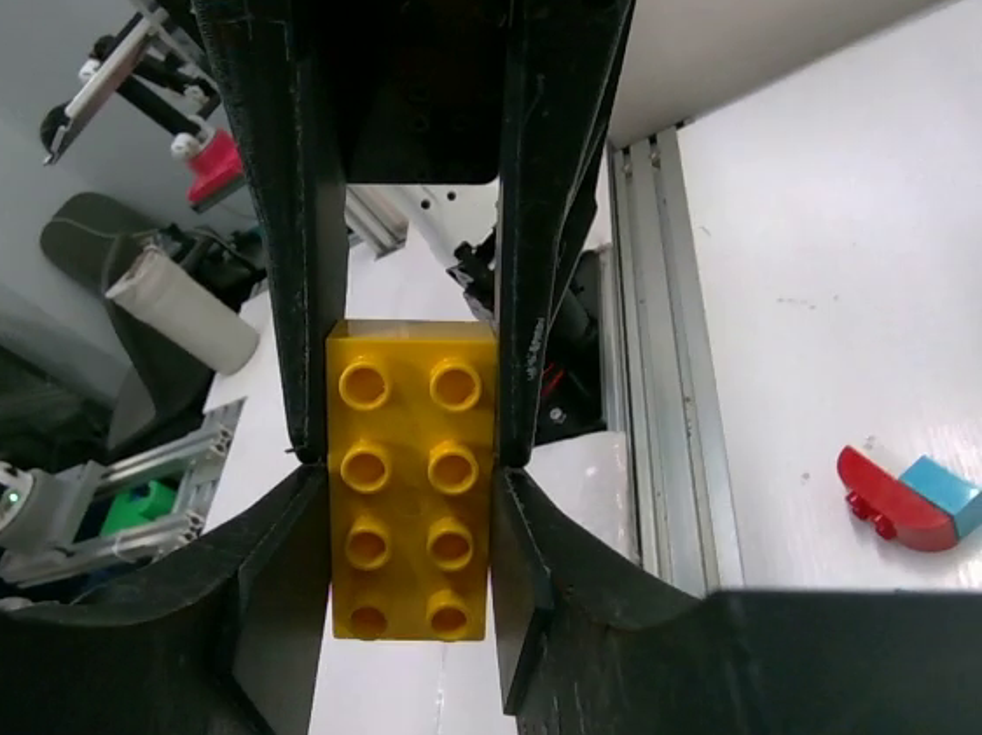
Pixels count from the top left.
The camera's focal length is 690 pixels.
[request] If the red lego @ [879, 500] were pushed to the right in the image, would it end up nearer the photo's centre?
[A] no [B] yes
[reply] A
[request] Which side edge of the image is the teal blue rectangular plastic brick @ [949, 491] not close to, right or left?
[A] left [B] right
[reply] A
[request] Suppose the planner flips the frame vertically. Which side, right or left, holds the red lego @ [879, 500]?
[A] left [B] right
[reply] B
